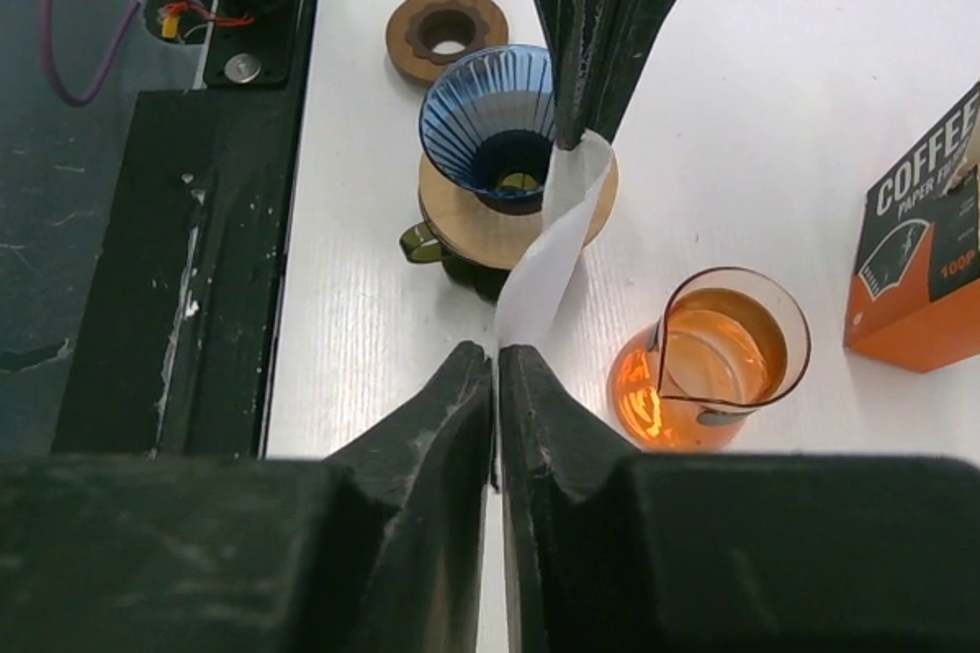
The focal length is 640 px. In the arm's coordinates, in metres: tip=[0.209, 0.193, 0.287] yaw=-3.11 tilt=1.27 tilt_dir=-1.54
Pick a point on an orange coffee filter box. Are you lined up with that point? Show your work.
Orange coffee filter box: pixel (941, 293)
Where the gripper would land, going straight down: (506, 479)
Gap right in the picture: about 0.237 m
Gap up in the picture: about 0.085 m
Picture right, in the arm's axes = (cos(yaw), sin(yaw)) = (cos(-3.11), sin(-3.11)) = (-1.000, -0.032)
Picture up, in the arm's axes = (-sin(yaw), cos(yaw)) = (0.032, -1.000)
Move = gap right * picture right + gap up * picture up = 0.237 * (-1.000, -0.032) + 0.085 * (0.032, -1.000) = (-0.234, -0.093) m
Goal = tip + move = (0.209, 0.193) + (-0.234, -0.093) = (-0.025, 0.100) m
Length of the move = sqrt((-0.234)^2 + (-0.093)^2) = 0.252 m
Lined up (within 0.02 m)? 0.252 >= 0.02, so no
